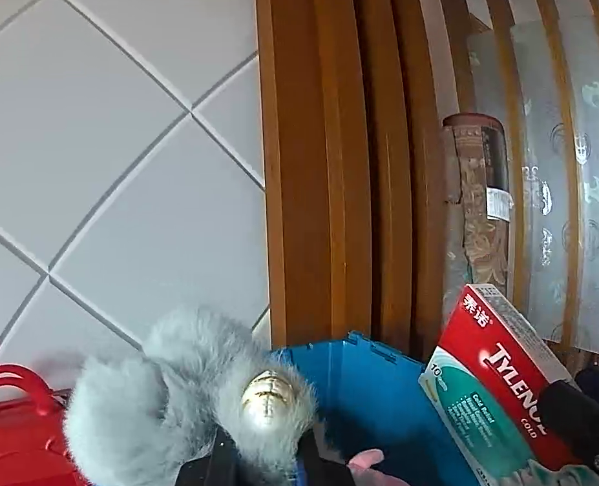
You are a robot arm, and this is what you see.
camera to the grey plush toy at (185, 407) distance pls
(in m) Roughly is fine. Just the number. 0.10
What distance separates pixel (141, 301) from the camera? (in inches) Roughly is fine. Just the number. 27
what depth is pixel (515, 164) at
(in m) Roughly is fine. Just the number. 1.20
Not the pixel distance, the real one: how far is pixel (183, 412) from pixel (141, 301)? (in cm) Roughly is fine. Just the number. 66
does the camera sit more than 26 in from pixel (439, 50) yes
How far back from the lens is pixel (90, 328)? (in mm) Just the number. 636
